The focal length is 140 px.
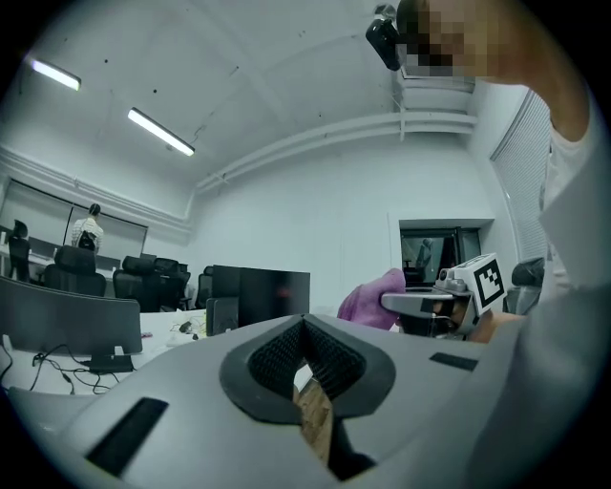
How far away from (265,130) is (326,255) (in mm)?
2285

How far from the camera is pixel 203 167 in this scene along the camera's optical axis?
2.632 meters

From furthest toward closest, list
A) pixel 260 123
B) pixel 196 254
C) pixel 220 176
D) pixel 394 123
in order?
1. pixel 196 254
2. pixel 220 176
3. pixel 260 123
4. pixel 394 123

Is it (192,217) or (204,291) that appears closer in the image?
(204,291)

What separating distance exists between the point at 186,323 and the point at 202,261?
7.957ft

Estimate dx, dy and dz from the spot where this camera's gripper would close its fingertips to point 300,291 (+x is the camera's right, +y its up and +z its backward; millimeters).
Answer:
(-30, -285, -902)

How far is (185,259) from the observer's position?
297.0 centimetres

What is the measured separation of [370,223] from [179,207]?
387.6 centimetres

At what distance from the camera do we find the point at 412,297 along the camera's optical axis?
16.8 cm

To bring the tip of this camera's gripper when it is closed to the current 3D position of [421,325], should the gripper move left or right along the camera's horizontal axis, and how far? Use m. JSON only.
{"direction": "right", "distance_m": 0.177}

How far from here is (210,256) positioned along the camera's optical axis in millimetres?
2622

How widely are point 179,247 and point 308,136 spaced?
362.5cm

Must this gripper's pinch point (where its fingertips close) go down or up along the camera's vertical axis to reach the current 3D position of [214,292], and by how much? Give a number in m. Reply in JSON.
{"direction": "down", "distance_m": 0.268}

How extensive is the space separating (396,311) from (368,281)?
51.70 inches

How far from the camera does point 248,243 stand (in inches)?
87.16

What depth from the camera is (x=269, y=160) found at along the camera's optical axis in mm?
1979

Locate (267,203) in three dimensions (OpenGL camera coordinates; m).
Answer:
(-0.566, 0.658, -2.208)

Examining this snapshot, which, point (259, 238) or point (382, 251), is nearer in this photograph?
point (382, 251)

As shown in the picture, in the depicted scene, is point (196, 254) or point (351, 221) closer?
point (351, 221)

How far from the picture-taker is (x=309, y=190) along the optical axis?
1911 millimetres

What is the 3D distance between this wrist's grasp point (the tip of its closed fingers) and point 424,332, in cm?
20.8

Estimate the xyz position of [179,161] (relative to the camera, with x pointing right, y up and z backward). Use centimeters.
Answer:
(-271.9, 182.6, -229.8)

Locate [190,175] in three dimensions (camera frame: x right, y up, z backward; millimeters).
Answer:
(-2728, 1694, -2754)

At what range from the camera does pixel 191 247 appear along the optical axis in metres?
3.030

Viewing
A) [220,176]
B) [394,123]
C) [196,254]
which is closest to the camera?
[394,123]

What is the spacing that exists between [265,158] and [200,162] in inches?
70.39

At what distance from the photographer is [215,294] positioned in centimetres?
85.9
